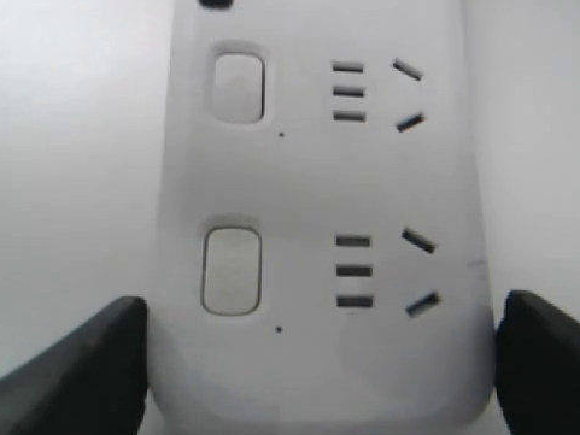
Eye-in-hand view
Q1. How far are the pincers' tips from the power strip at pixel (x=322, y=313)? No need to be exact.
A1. 1 cm

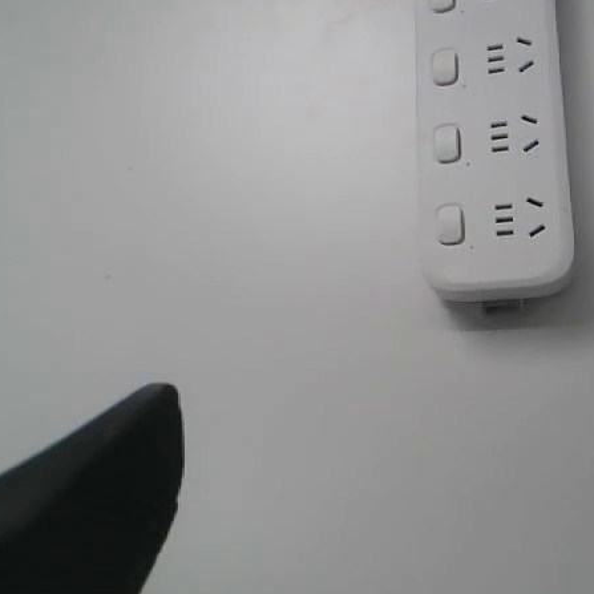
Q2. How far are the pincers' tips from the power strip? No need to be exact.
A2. 21 cm

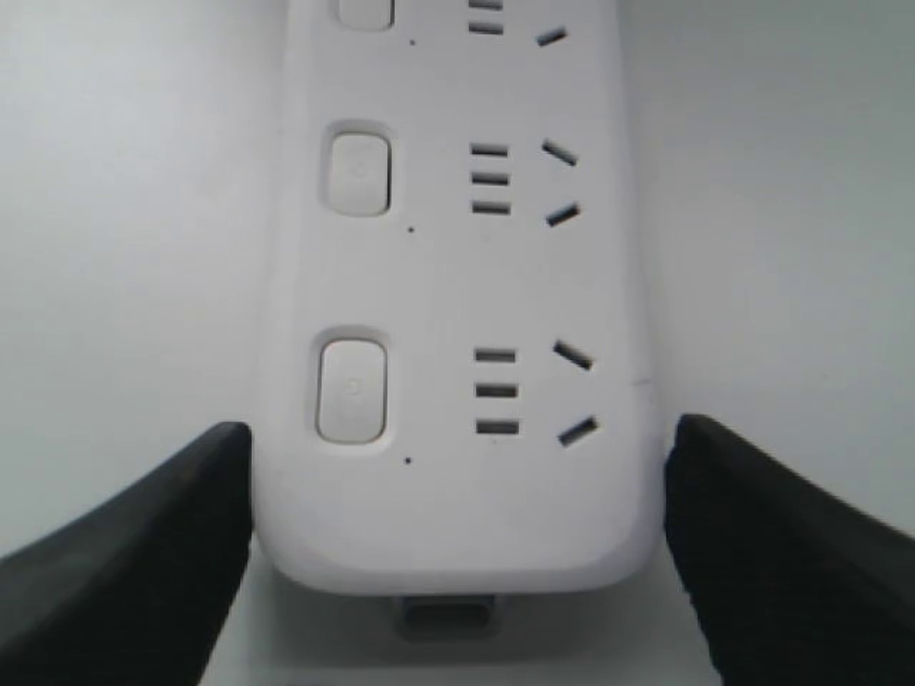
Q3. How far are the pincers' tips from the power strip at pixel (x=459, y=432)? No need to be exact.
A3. 1 cm

